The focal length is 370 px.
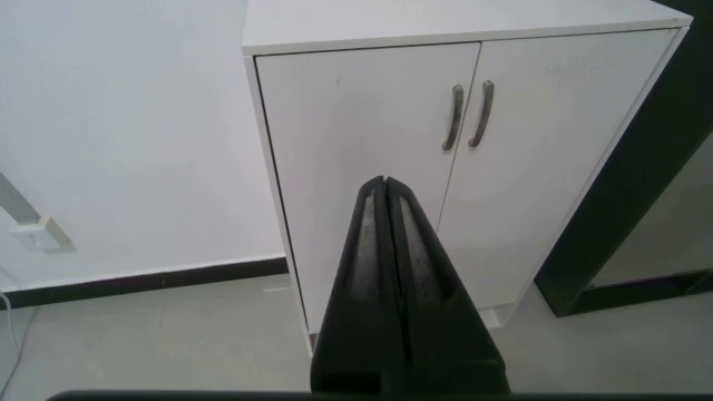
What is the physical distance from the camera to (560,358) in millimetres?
893

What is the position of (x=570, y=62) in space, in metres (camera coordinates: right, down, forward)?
(0.250, -0.161, 0.425)

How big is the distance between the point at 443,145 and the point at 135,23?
507mm

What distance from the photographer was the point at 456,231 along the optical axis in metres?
0.609

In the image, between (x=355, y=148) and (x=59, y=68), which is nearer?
(x=355, y=148)

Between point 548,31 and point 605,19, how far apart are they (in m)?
0.074

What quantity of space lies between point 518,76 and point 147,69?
0.574m

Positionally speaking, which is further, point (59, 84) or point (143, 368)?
point (143, 368)

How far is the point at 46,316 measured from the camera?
93.5 centimetres

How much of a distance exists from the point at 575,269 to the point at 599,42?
593 millimetres

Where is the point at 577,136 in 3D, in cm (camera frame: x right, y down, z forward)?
(30.9, -9.1, 50.8)

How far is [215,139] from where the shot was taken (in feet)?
2.360

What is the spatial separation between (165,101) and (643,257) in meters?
1.026

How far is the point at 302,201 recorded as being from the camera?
489 mm

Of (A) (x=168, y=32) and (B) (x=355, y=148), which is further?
(A) (x=168, y=32)

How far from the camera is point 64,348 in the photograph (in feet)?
2.903

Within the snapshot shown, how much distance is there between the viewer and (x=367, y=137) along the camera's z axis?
442mm

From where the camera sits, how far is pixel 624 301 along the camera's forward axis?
3.169 feet

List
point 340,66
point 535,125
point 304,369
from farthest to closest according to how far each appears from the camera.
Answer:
1. point 304,369
2. point 535,125
3. point 340,66

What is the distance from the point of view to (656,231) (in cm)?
72.5

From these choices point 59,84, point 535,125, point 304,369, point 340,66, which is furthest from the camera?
point 304,369

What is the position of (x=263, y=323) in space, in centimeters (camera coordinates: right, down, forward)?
(-23.1, 30.8, 92.9)

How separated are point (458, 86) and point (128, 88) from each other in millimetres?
551
